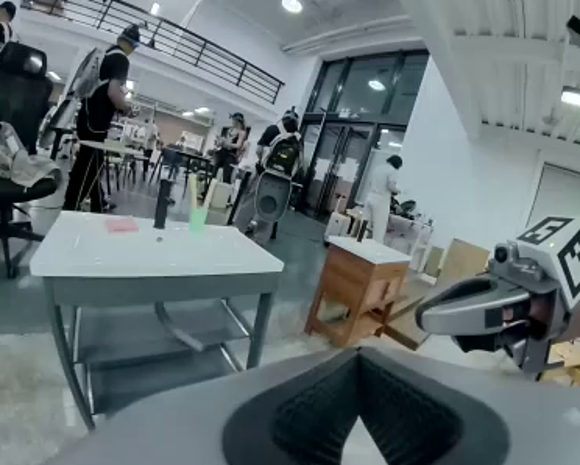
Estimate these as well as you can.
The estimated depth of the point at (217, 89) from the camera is 581.8 centimetres.
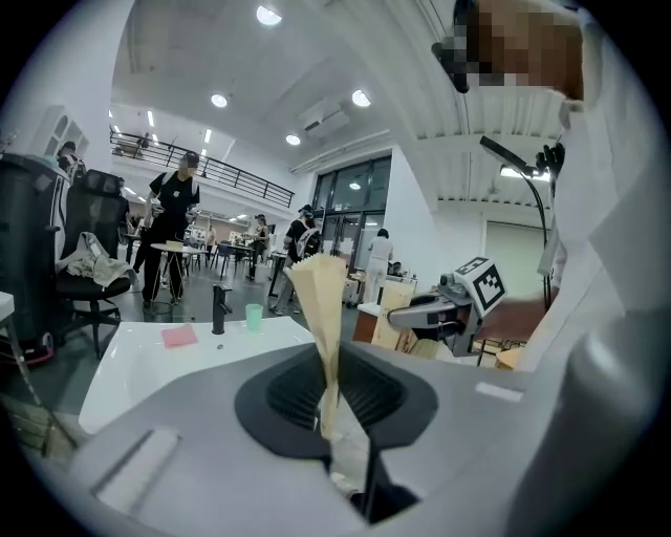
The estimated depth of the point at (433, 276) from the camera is 316.2 centimetres.
